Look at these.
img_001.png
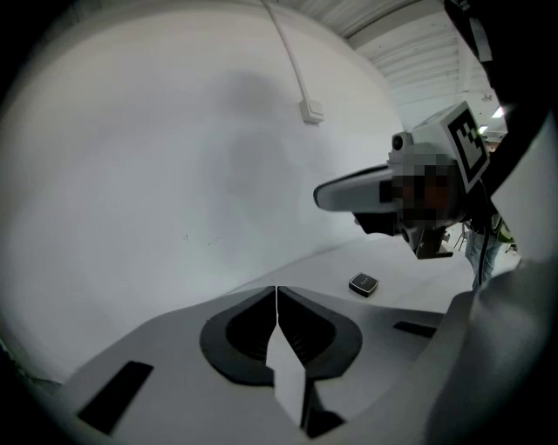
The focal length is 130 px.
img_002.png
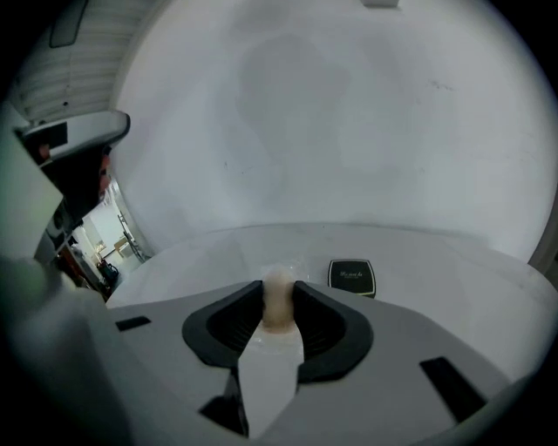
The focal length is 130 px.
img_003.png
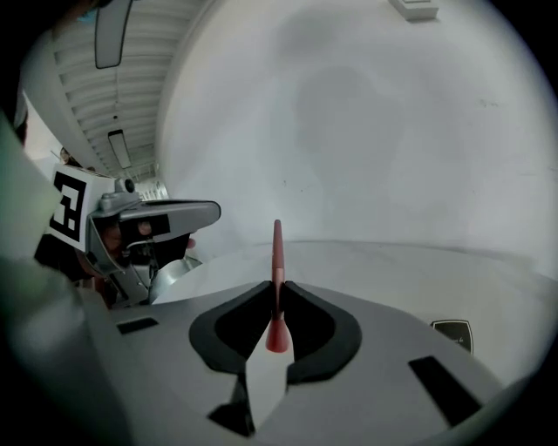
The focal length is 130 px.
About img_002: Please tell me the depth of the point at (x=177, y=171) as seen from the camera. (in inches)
About 19.1 in

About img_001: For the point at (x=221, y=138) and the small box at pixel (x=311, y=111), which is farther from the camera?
The small box at pixel (x=311, y=111)

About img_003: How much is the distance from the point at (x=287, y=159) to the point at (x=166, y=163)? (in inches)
About 79.3 in

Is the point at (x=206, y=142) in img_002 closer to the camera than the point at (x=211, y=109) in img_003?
Yes

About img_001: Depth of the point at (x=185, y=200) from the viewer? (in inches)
About 12.1 in

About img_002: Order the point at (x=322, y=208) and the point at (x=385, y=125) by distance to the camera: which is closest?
The point at (x=385, y=125)

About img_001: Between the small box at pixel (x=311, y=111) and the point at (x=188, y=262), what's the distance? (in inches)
About 25.7 in

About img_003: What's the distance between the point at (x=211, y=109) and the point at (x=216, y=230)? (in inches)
About 32.7 in

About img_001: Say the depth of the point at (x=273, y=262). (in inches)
About 18.2 in

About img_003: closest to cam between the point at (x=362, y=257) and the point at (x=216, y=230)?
The point at (x=362, y=257)

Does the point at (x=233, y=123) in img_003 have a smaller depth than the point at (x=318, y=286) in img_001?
No

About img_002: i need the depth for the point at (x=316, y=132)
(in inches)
About 9.7 in

